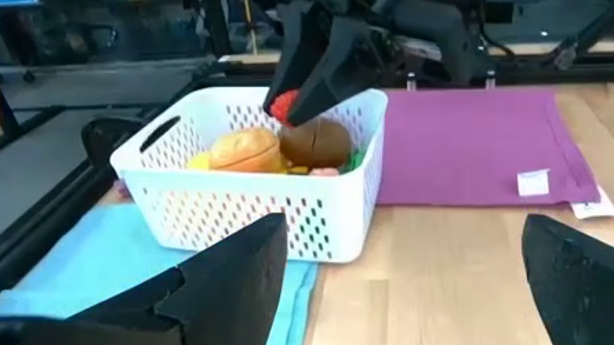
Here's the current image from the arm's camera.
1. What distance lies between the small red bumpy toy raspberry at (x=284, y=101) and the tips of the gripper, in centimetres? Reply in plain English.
21.8 cm from the fingertips.
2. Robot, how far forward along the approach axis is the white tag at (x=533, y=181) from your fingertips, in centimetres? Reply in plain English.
It's 26.4 cm.
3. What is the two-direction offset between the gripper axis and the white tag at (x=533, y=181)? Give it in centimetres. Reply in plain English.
Move 13.5 cm right and 9.9 cm down.
